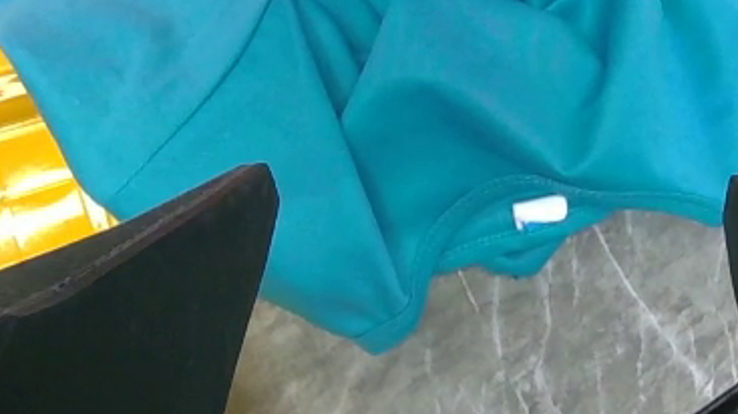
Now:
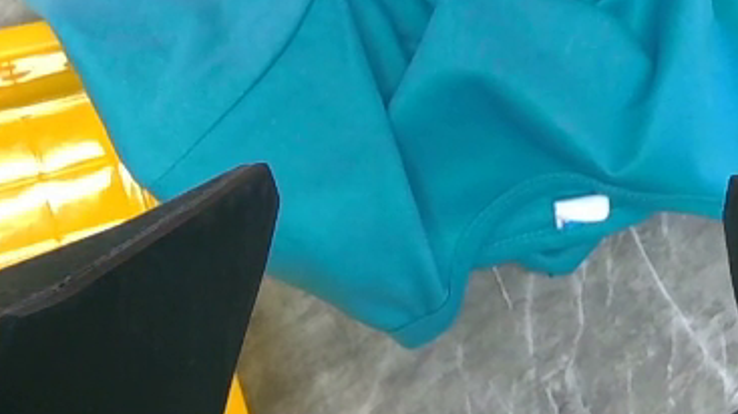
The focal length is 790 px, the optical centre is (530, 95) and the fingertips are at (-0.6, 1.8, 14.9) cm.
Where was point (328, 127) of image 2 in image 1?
[282, 139]
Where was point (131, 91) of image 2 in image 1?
[85, 111]
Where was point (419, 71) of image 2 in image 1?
[370, 81]
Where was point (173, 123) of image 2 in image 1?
[127, 140]
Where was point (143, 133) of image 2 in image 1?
[97, 151]
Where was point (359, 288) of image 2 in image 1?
[320, 296]
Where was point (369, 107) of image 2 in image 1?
[321, 118]
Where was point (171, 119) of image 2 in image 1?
[125, 137]
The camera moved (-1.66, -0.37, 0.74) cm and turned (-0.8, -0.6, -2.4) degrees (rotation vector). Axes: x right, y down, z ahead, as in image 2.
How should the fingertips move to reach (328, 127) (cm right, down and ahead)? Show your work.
In image 1: (282, 139)
Lens distortion: small
Without the rotation = (282, 139) rotated by (0.8, 0.6, 2.4) degrees = (290, 118)
Parallax in x = 290 − 328 = -38 px
Pixels from centre = 290 − 530 = -240 px
Depth = (focal length × move right − pixels from centre × move ahead) / parallax = (790 × (-1.66) − (-240) × 0.74) / (-38) = (-1311.4 − (-177.6)) / (-38) = -1133.8 / (-38) = 29.8 cm
Right of the camera = (x − centre x) × depth / focal length = (328 − 530) × 29.8 / 790 = -7.6 cm
Down from the camera = (y − centre y) × depth / focal length = (127 − 95) × 29.8 / 790 = 1.2 cm
Offset = (right, down, depth) − fingertips = (-7.6, 1.2, 29.8) − (-0.6, 1.8, 14.9) = (-7.0, -0.6, 14.9) cm
Between the fingers? no
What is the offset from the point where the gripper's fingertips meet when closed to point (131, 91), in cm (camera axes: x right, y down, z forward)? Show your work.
In image 1: (85, 111)
Lens distortion: small
Without the rotation = (85, 111) rotated by (0.8, 0.6, 2.4) degrees = (96, 82)
Parallax in x = 96 − 131 = -35 px
Pixels from centre = 96 − 530 = -434 px
Depth = (focal length × move right − pixels from centre × move ahead) / parallax = (790 × (-1.66) − (-434) × 0.74) / (-35) = (-1311.4 − (-321.16)) / (-35) = -990.24 / (-35) = 28.3 cm
Right of the camera = (x − centre x) × depth / focal length = (131 − 530) × 28.3 / 790 = -14.3 cm
Down from the camera = (y − centre y) × depth / focal length = (91 − 95) × 28.3 / 790 = -0.1 cm
Offset = (right, down, depth) − fingertips = (-14.3, -0.1, 28.3) − (-0.6, 1.8, 14.9) = (-13.7, -1.9, 13.4) cm
Between the fingers? no
